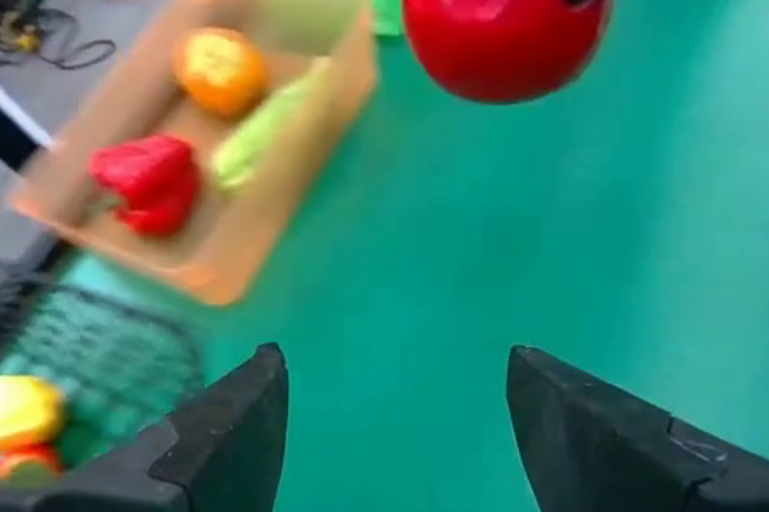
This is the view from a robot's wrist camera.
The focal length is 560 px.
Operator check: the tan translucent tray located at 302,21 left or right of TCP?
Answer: It's left for the tan translucent tray located at 302,21.
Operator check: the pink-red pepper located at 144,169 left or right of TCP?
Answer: It's left for the pink-red pepper located at 144,169.
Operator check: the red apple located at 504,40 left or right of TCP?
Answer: It's right for the red apple located at 504,40.
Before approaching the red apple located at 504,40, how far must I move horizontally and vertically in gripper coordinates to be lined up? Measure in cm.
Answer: The sideways and vertical offset from the gripper's axis to the red apple located at 504,40 is 3.9 centimetres right and 6.3 centimetres up.
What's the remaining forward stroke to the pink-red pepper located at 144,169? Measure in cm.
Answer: 29.1 centimetres from the fingertips.
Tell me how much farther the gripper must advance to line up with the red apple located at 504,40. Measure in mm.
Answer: 95 millimetres from the fingertips.
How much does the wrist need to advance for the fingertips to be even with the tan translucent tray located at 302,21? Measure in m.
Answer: The tan translucent tray located at 302,21: 0.411 metres.
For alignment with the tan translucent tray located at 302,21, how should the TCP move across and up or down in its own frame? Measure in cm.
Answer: The sideways and vertical offset from the gripper's axis to the tan translucent tray located at 302,21 is 5.0 centimetres left and 9.1 centimetres up.
